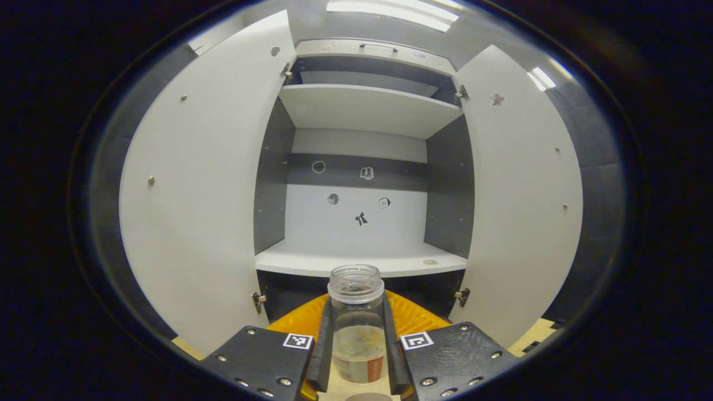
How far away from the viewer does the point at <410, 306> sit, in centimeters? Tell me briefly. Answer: From the lens, the point at <410, 306> is about 11.0 centimeters away.
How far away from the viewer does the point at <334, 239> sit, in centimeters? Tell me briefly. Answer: From the lens, the point at <334, 239> is about 60.6 centimeters away.
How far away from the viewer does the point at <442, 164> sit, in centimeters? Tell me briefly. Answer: From the lens, the point at <442, 164> is about 52.4 centimeters away.
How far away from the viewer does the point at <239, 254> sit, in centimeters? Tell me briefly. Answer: From the lens, the point at <239, 254> is about 24.3 centimeters away.
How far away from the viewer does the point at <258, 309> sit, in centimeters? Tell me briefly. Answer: From the lens, the point at <258, 309> is about 26.7 centimeters away.
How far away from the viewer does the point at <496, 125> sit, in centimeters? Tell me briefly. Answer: From the lens, the point at <496, 125> is about 25.7 centimeters away.
